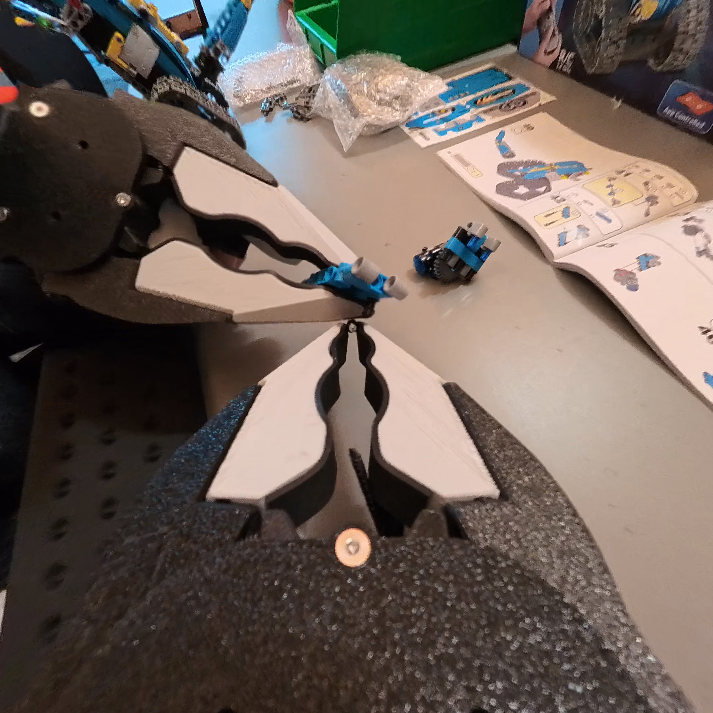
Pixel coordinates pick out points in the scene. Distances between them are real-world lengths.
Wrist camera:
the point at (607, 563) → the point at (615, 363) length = 11.2 cm.
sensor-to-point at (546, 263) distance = 23.3 cm.
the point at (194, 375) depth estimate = 21.8 cm.
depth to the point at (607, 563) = 14.3 cm.
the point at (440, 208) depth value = 28.0 cm.
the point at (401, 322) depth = 22.4 cm.
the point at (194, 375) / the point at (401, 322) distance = 15.7 cm.
